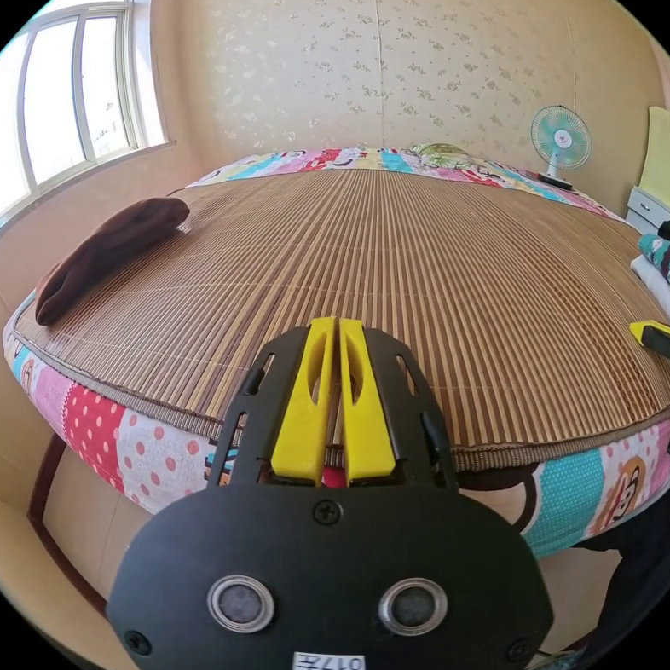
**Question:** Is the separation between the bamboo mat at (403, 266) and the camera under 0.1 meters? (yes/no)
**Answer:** no

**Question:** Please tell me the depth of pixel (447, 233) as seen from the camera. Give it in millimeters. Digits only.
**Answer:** 418

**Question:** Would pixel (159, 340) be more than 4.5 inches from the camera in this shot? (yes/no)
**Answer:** yes

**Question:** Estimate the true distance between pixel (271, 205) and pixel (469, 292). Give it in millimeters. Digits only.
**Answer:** 554

